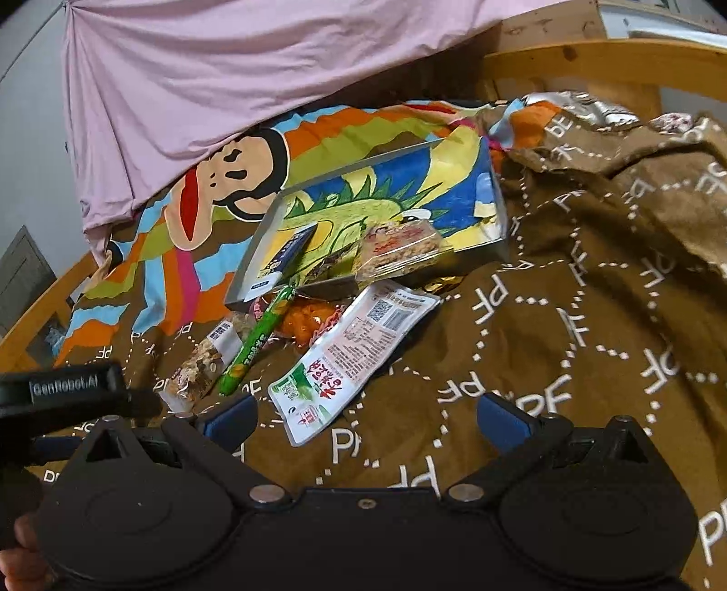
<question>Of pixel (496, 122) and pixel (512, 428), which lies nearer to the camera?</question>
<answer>Pixel (512, 428).</answer>
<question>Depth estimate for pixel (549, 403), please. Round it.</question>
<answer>15 cm.</answer>
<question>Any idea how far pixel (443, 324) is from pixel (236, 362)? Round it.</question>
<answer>That's roughly 22 cm.</answer>
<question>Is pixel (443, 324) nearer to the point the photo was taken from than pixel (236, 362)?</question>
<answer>yes</answer>
